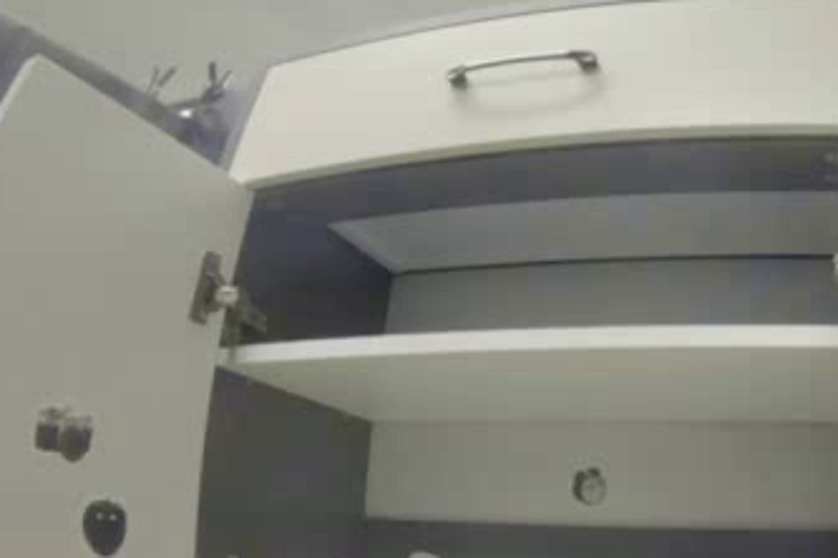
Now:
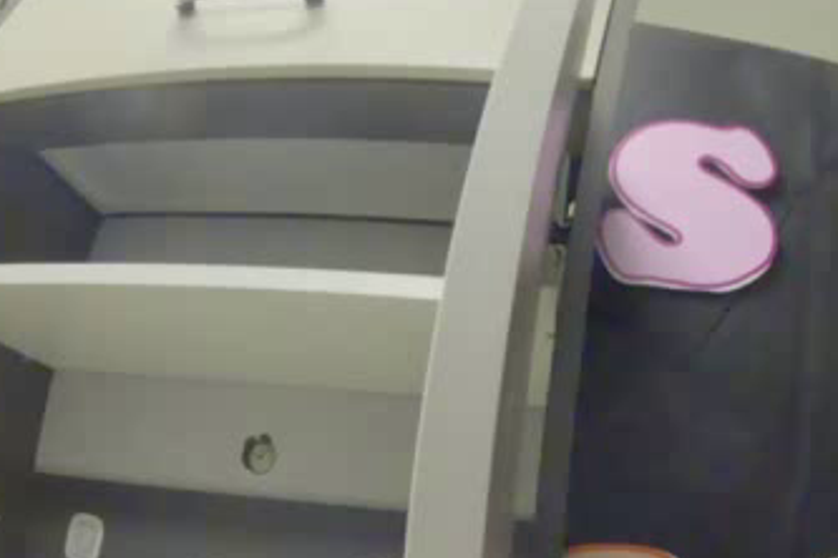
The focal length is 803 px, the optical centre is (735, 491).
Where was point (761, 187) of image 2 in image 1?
out of view
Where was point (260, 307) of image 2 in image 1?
[609, 361]
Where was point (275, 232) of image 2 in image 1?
[575, 278]
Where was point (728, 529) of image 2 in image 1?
out of view
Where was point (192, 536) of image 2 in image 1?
out of view
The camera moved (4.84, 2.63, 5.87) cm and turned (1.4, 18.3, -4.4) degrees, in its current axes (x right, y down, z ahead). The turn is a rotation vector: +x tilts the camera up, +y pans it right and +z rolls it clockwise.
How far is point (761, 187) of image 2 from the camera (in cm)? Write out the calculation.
Match in image 1: out of view, so can't triangulate
Estimated depth ≈ 79.7 cm
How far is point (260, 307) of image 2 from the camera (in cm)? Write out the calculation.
Match in image 1: (609, 361)
Lens distortion: too large to triangulate
Estimated depth ≈ 40.3 cm
